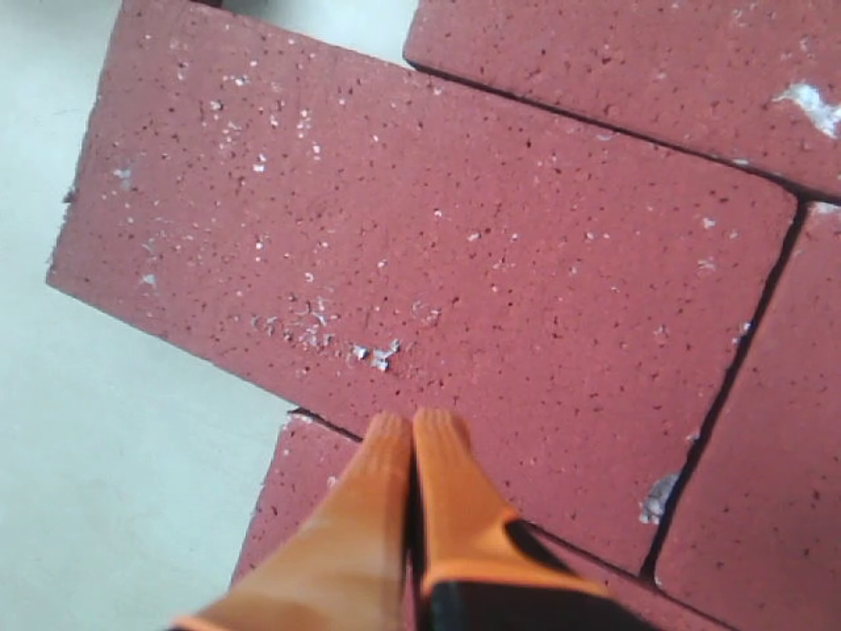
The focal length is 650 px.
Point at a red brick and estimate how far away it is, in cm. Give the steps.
Pixel: (287, 204)
Edges: (92, 117), (718, 384)
Size in pixels = sqrt((718 - 92)^2 + (384 - 117)^2) = 681 px
Physical size: about 23.6 cm
Distance from the camera = focal length * physical size / size in pixels = 650 * 23.6 / 681 = 22.5 cm
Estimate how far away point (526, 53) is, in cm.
19.6
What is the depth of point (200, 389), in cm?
29.5
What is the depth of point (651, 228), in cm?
18.6
